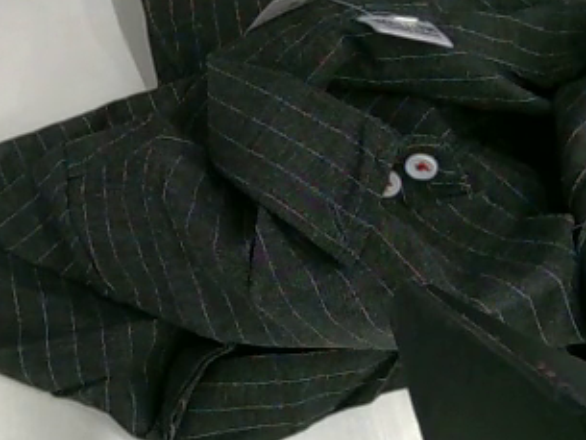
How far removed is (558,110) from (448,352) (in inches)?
8.37

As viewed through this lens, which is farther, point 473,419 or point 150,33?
point 150,33

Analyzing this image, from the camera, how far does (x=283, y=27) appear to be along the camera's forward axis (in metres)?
0.314

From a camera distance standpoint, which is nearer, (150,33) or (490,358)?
(490,358)

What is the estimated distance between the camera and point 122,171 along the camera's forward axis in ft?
0.959

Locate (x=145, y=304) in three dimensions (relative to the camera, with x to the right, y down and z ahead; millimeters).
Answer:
(-62, 35, 308)

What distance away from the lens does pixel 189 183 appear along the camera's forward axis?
284 millimetres

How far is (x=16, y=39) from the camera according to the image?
376 millimetres

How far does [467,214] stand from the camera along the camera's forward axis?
0.295 metres

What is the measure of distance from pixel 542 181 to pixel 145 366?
179 mm

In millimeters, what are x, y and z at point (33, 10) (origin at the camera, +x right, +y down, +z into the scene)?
(-138, -112, 384)

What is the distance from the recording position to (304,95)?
0.284 m

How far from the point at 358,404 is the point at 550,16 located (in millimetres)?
194

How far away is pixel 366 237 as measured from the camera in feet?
0.897

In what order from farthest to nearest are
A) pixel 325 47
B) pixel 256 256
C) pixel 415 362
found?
pixel 325 47, pixel 256 256, pixel 415 362

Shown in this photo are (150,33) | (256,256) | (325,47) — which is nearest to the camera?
(256,256)

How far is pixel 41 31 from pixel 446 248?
0.783 ft

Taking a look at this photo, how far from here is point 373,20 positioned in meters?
0.294

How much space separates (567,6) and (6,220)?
268 mm

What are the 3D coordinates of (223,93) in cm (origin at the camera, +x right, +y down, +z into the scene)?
(-2.8, -5.1, 30.1)

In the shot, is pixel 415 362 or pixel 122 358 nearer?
pixel 415 362

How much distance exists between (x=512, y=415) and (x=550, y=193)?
21.7 centimetres

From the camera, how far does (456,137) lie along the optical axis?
0.319 meters
